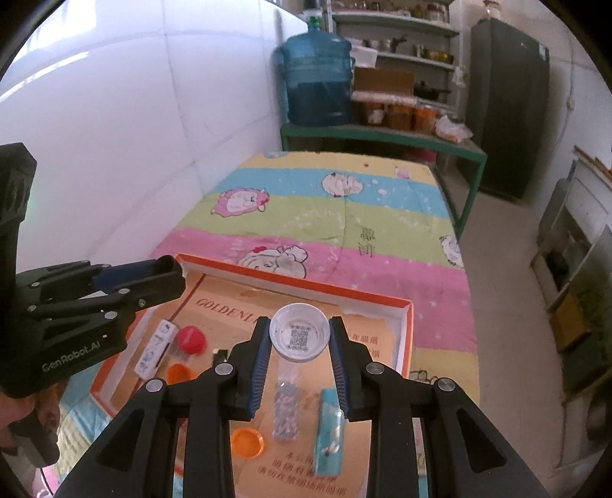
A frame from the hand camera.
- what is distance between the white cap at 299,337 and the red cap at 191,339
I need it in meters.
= 0.162
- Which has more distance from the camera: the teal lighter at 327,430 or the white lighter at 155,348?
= white lighter
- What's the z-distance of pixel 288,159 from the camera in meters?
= 0.581
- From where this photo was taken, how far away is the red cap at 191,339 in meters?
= 0.220
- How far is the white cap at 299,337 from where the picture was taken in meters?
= 0.114
